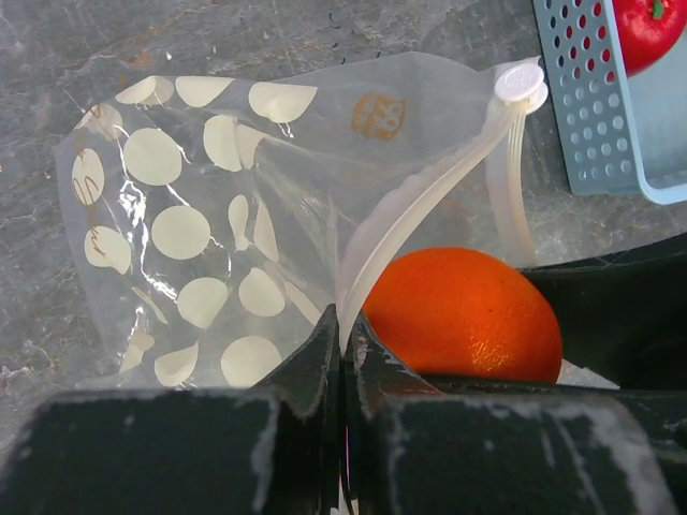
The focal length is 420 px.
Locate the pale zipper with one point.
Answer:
[429,204]

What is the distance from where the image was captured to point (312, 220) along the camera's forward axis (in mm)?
319

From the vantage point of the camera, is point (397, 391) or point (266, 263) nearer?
point (397, 391)

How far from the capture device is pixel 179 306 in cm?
30.8

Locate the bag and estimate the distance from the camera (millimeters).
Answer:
[204,215], 306 millimeters

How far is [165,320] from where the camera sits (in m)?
0.307

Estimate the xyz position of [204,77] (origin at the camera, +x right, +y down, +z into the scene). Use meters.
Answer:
(-0.107, -0.132, 0.306)

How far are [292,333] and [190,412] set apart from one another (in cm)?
28.8

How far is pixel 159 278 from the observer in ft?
1.000

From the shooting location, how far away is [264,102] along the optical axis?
1.026 ft

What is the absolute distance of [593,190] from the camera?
0.317m

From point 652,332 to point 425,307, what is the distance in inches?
3.51

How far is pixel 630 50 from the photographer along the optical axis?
28.1cm

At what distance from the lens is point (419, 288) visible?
143 millimetres

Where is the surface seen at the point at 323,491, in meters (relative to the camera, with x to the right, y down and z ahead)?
(-0.004, 0.036, 0.063)

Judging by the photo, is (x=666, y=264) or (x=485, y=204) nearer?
(x=666, y=264)

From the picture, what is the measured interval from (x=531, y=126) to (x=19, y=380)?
1.440ft

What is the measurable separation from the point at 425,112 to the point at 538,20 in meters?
0.116

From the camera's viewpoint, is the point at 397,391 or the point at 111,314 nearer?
the point at 397,391
